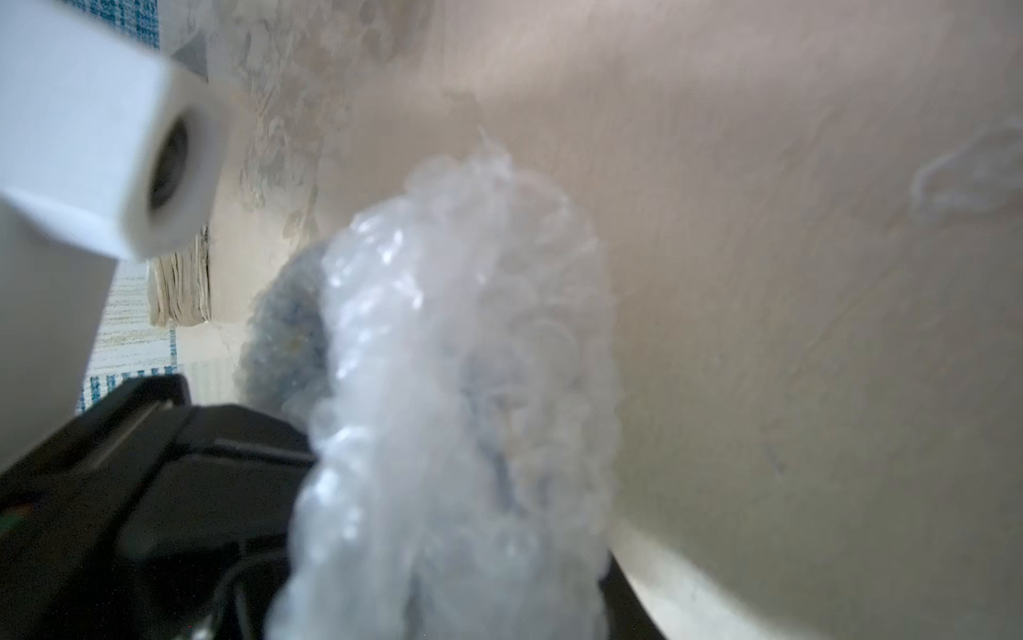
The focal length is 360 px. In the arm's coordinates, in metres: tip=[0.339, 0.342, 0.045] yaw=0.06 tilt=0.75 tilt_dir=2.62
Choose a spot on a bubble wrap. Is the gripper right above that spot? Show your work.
Bubble wrap: pixel (453, 505)
Spot straight below the gripper: (562, 478)
Error right in the picture ~ 0.014 m, ignoring height (the point only appears left of the landing spot because of the viewpoint)
Error up in the picture ~ 0.024 m, ignoring height (the point only appears below the landing spot because of the viewpoint)
Picture right, in the arm's axes = (cos(yaw), sin(yaw)) = (cos(0.06), sin(0.06)) = (0.998, 0.060)
Picture up, in the arm's axes = (-sin(yaw), cos(yaw)) = (-0.060, 0.998)
Move = error right * picture right + error up * picture up = 0.014 * (0.998, 0.060) + 0.024 * (-0.060, 0.998) = (0.013, 0.025) m
New position = tip + move = (0.339, 0.342) + (0.013, 0.025) = (0.352, 0.367) m
Length of the move = sqrt(0.013**2 + 0.025**2) = 0.028 m
Lined up (within 0.02 m)? 0.028 >= 0.02, so no
